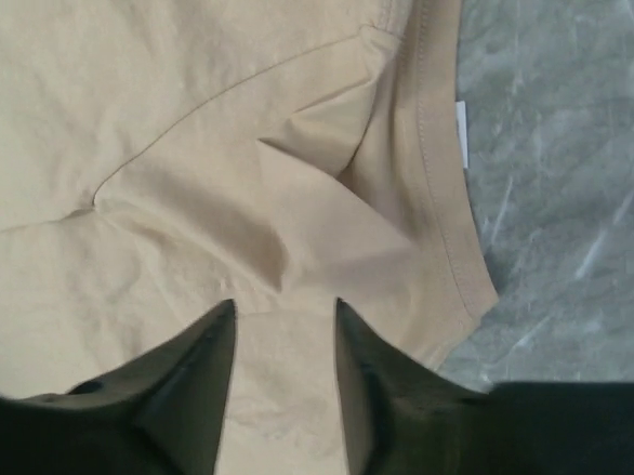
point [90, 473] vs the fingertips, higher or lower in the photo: Lower
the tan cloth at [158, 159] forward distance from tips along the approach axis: 4.8 inches
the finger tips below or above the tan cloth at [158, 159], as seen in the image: Below
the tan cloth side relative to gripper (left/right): Left
